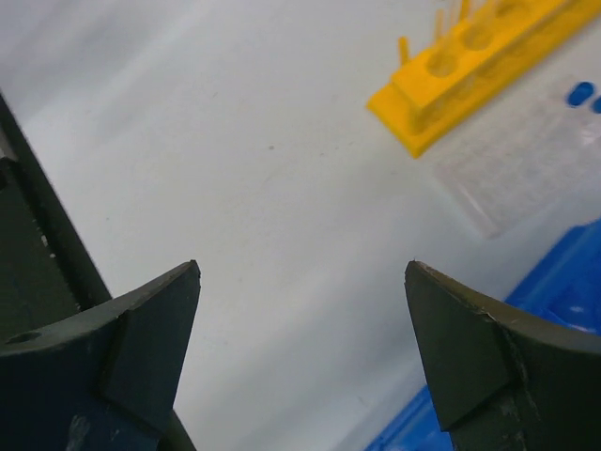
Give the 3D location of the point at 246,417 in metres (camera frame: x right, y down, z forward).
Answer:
(-0.056, 0.183, 0.352)

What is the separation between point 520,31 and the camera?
0.878 ft

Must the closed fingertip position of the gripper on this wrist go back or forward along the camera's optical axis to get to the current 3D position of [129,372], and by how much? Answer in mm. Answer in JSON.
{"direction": "back", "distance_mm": 59}

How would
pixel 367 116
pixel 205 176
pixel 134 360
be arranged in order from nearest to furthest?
pixel 134 360, pixel 367 116, pixel 205 176

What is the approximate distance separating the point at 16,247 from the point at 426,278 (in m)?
0.53

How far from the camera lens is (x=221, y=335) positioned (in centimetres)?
37.5

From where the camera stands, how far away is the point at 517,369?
72 mm

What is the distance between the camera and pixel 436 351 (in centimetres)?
11.6

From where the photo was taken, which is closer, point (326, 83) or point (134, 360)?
point (134, 360)

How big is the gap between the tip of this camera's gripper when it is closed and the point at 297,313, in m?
0.22

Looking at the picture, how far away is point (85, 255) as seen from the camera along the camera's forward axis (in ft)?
1.46

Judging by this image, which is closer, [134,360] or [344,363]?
[134,360]

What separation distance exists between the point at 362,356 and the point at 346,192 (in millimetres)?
158

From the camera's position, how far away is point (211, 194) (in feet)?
1.34

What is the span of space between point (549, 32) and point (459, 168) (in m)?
0.14

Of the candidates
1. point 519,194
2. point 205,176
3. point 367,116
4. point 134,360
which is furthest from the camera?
point 205,176

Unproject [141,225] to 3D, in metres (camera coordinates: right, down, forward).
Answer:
(-0.190, -0.004, 0.426)

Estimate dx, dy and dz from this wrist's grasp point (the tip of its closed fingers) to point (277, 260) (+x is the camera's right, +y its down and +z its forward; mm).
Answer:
(-27, 16, 225)

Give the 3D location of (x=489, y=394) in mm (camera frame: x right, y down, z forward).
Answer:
(42, 38, 83)

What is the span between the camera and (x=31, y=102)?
51.3 cm

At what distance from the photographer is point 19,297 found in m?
0.45

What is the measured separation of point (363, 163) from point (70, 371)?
0.33 meters

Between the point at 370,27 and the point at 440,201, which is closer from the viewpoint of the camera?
the point at 440,201

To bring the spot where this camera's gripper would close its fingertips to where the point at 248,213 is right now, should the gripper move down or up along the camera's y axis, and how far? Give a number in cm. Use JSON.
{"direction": "up", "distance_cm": 3.2}

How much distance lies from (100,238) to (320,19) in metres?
0.36

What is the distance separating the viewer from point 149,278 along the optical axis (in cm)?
40.9

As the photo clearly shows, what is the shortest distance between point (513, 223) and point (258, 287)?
24.6 centimetres
